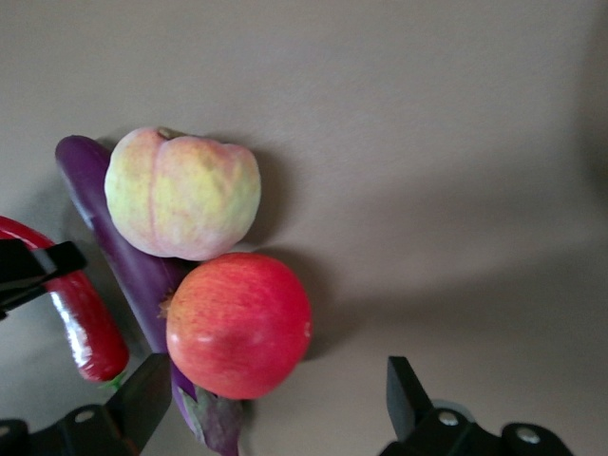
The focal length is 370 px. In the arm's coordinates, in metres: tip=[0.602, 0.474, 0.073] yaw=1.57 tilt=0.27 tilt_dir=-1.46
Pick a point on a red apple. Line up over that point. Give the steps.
Red apple: at (239, 323)
Spot straight below the gripper: (297, 340)
Offset right in the picture ~ -0.023 m
Offset up in the picture ~ 0.014 m
Picture right, in the arm's axes = (cos(yaw), sin(yaw)) = (cos(1.57), sin(1.57)) = (0.001, 1.000)
Picture up, in the arm's axes = (-sin(yaw), cos(yaw)) = (-1.000, 0.001)
Move = offset right * picture right + offset up * picture up = -0.023 * (0.001, 1.000) + 0.014 * (-1.000, 0.001) = (-0.014, -0.023) m
New position = tip + move = (0.602, 0.474) + (-0.014, -0.023) = (0.588, 0.451) m
Distance to move = sqrt((-0.014)**2 + (-0.023)**2) = 0.027 m
Lined up before moving (within 0.02 m)? 0.027 >= 0.02, so no
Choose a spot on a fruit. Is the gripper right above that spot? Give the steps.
Fruit: at (182, 192)
Spot straight below the gripper: (297, 340)
Offset right in the picture ~ -0.048 m
Offset up in the picture ~ 0.076 m
Picture right, in the arm's axes = (cos(yaw), sin(yaw)) = (cos(1.57), sin(1.57)) = (0.001, 1.000)
Picture up, in the arm's axes = (-sin(yaw), cos(yaw)) = (-1.000, 0.001)
Move = offset right * picture right + offset up * picture up = -0.048 * (0.001, 1.000) + 0.076 * (-1.000, 0.001) = (-0.076, -0.048) m
New position = tip + move = (0.602, 0.474) + (-0.076, -0.048) = (0.526, 0.426) m
Distance to move = sqrt((-0.076)**2 + (-0.048)**2) = 0.090 m
Lined up (within 0.02 m)? 0.090 >= 0.02, so no
